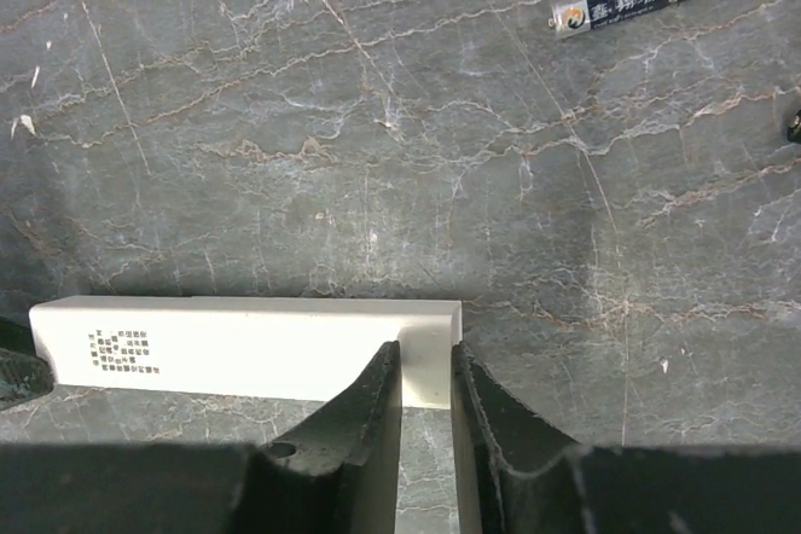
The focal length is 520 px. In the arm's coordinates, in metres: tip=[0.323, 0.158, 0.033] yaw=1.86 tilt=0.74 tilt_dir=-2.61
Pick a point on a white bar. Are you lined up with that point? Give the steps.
White bar: at (241, 347)
Spot straight below the gripper: (427, 348)
Gap right in the picture: about -0.061 m
Gap up in the picture: about -0.004 m
Picture right, in the arm's axes = (cos(yaw), sin(yaw)) = (cos(1.86), sin(1.86)) = (-0.285, 0.958)
Picture up, in the arm's axes = (-sin(yaw), cos(yaw)) = (-0.958, -0.285)
Move = gap right * picture right + gap up * picture up = -0.061 * (-0.285, 0.958) + (-0.004) * (-0.958, -0.285) = (0.021, -0.057) m
New position = tip + move = (0.323, 0.158) + (0.021, -0.057) = (0.344, 0.101) m
Distance to move = sqrt(0.021^2 + (-0.057)^2) = 0.061 m
Lined up (within 0.02 m)? 0.061 >= 0.02, so no
